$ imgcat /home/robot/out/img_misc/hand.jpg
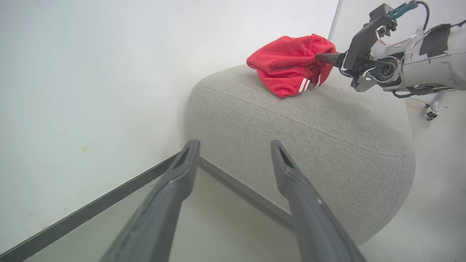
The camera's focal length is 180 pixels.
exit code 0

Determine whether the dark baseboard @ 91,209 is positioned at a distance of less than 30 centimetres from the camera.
no
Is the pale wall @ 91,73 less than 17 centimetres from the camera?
no
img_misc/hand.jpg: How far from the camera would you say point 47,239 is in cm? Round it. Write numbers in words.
forty-one centimetres
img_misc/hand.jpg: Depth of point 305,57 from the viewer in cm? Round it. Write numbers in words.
forty centimetres
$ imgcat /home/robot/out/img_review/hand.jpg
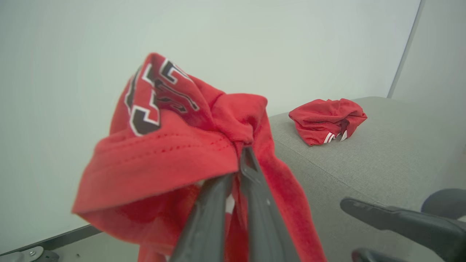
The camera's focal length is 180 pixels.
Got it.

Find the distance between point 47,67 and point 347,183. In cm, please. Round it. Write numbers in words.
seventy-four centimetres
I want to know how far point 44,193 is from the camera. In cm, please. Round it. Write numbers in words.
forty-seven centimetres
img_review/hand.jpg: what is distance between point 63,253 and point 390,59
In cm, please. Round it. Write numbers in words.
one hundred ninety-eight centimetres
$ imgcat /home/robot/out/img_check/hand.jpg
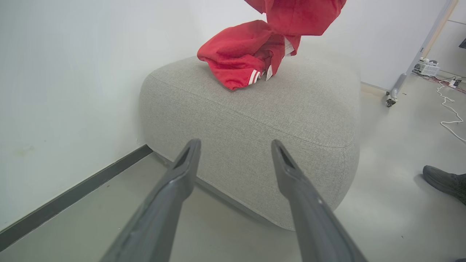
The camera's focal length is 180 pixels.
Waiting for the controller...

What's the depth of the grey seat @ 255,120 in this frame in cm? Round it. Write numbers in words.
thirty-five centimetres
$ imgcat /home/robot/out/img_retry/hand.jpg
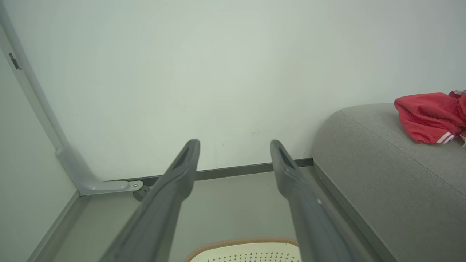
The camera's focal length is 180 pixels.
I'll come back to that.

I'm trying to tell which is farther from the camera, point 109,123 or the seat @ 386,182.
point 109,123
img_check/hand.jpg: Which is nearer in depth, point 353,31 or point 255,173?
point 255,173
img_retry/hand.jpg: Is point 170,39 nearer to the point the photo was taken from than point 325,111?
yes
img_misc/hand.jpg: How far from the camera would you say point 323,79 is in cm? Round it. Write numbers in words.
forty-two centimetres
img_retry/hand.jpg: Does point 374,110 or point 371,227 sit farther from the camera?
point 374,110
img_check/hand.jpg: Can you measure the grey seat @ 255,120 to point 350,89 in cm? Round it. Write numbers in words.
thirty-two centimetres
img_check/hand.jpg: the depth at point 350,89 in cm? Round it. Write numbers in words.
forty-eight centimetres
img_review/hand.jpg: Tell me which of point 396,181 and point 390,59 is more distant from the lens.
point 390,59
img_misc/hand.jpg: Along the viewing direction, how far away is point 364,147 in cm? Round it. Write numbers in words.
thirty-one centimetres
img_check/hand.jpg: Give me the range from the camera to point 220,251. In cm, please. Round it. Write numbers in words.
forty-five centimetres
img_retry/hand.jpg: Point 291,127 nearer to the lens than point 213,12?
no
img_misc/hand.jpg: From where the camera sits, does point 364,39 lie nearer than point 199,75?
yes
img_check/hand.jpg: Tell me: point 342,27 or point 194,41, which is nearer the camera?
point 194,41
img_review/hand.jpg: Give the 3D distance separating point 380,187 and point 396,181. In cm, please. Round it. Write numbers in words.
five centimetres
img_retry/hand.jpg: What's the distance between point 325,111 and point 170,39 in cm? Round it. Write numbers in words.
sixty centimetres
